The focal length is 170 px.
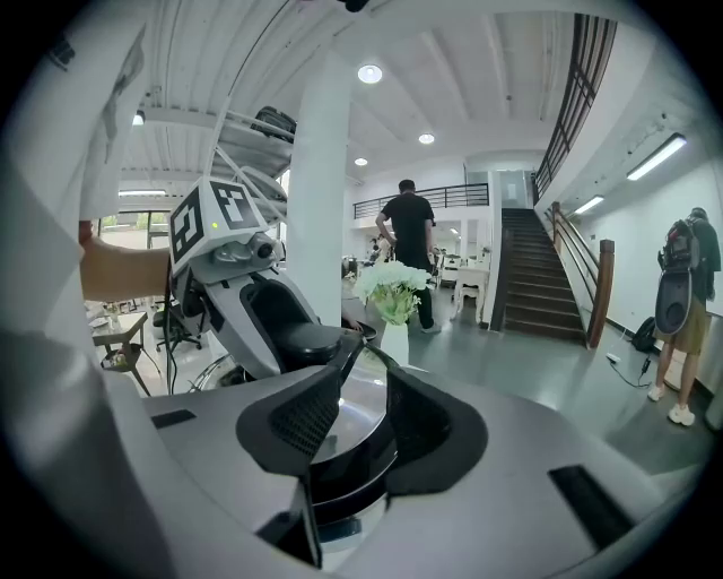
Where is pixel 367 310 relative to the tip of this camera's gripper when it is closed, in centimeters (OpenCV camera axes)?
(8.1, 39.6, 277.4)

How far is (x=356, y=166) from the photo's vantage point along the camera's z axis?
674.3 centimetres

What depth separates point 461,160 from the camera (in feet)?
16.67

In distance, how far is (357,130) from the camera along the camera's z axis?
4.79m

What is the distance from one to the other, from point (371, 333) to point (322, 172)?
1.44 m

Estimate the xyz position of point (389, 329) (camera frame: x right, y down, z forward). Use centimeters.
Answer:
(6.1, 10.8, 39.3)

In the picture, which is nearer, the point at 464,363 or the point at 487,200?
the point at 464,363

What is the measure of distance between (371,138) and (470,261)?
18.242 feet

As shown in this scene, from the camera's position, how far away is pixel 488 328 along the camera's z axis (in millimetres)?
1899

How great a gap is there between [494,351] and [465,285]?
4.235 ft

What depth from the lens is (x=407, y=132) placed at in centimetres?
476.3

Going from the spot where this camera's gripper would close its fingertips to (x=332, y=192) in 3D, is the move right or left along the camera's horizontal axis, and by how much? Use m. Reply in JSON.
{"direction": "left", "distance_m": 0.164}

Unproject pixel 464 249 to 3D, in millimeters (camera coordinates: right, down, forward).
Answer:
(3439, -1173, 5250)

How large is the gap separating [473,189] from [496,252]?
196.92 inches

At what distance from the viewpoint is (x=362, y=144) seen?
17.922 feet

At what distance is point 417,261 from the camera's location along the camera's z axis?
5.494 ft

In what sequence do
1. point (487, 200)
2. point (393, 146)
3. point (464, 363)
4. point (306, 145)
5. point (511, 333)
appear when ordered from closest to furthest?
point (306, 145)
point (464, 363)
point (511, 333)
point (487, 200)
point (393, 146)

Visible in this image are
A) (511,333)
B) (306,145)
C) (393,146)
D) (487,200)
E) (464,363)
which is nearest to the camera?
(306,145)

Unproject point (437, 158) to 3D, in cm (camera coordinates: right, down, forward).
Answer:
(290.6, -488.6, 550.3)

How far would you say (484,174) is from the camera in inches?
190.95

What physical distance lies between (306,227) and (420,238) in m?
1.19

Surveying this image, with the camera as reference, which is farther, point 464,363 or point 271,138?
point 464,363

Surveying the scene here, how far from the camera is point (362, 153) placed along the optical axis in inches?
232.62

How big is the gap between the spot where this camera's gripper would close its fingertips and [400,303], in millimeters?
270

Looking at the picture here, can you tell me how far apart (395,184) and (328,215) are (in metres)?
6.91

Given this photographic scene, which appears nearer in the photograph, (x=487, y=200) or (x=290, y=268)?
(x=290, y=268)

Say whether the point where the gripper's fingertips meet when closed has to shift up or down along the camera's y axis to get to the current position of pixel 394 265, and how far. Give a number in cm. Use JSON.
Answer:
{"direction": "up", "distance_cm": 9.3}
